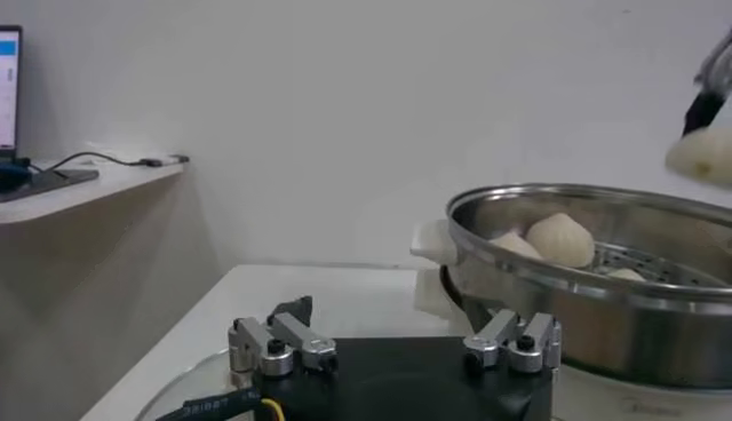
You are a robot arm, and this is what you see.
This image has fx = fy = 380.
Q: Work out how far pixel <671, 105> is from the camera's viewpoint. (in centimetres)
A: I'd say 61.8 centimetres.
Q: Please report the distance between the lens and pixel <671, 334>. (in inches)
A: Estimated at 9.1 inches.
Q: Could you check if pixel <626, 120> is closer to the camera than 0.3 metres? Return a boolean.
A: false
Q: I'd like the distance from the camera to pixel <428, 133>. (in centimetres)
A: Estimated at 67.3 centimetres.
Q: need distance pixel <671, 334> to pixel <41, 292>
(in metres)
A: It comes to 1.135 metres.
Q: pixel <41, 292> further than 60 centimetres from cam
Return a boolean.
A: true
